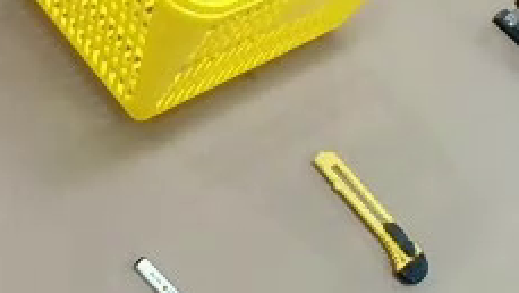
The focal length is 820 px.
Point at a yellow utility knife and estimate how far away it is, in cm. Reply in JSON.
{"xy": [411, 266], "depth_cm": 71.2}
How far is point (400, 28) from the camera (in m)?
0.881
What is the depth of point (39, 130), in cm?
64.6
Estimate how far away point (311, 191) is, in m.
0.724
